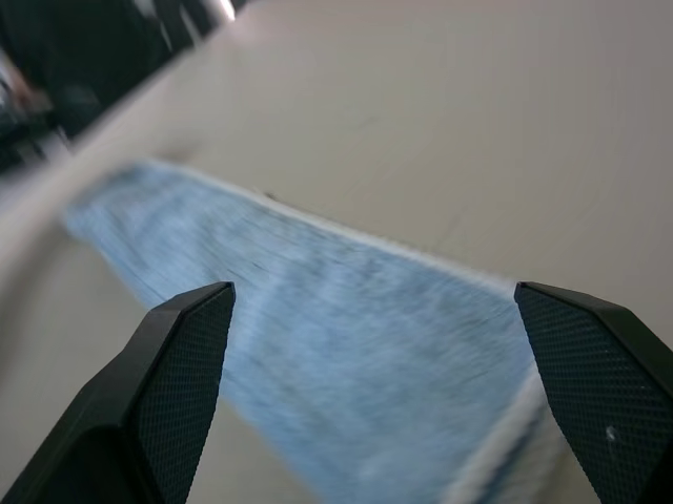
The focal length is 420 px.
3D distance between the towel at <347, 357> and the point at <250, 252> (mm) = 109
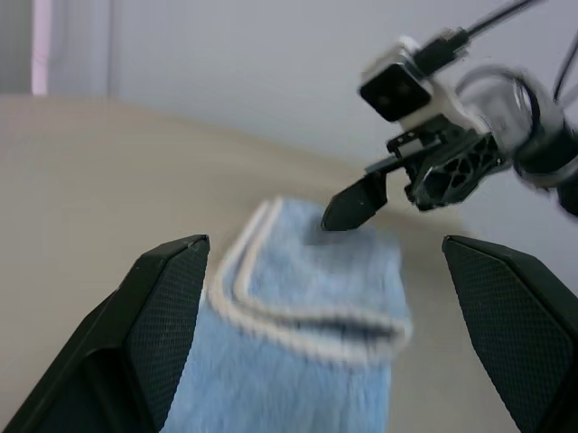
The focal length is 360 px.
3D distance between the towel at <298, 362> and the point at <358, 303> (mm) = 73
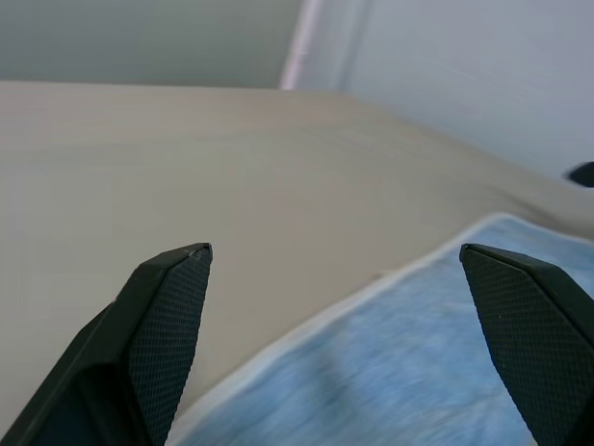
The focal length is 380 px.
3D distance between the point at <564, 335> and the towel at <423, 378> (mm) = 144
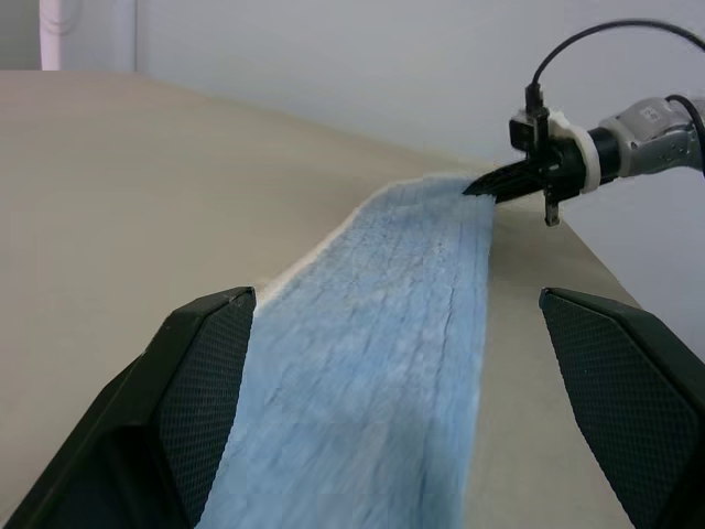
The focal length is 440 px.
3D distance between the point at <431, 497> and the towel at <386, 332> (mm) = 88
